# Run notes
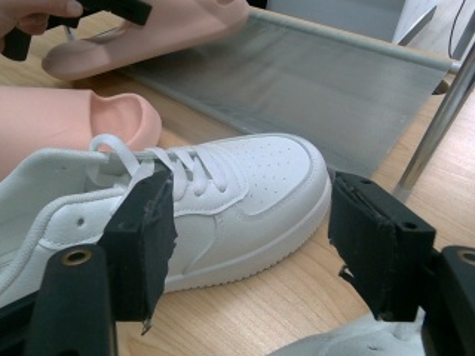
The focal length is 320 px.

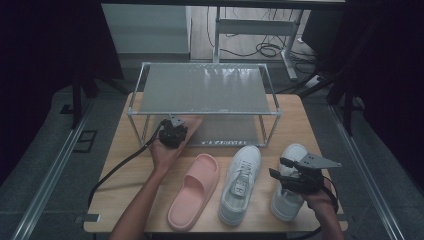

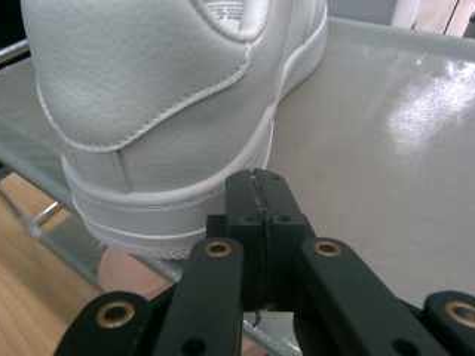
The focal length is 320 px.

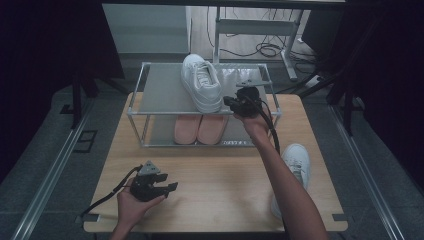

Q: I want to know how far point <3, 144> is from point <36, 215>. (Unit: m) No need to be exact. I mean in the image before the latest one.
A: They're about 0.22 metres apart.
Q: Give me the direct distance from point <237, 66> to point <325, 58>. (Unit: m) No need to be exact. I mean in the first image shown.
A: Looks like 0.12 metres.
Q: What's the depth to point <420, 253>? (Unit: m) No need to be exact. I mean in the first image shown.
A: Estimated at 0.07 metres.
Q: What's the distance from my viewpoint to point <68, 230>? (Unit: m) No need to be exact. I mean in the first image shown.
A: Roughly 0.14 metres.
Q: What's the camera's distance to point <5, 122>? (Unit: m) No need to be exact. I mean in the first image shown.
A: That's 0.23 metres.
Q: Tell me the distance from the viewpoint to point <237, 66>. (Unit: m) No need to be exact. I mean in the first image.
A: Around 0.43 metres.
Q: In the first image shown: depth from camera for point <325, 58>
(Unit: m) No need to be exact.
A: I'd say 0.43 metres.
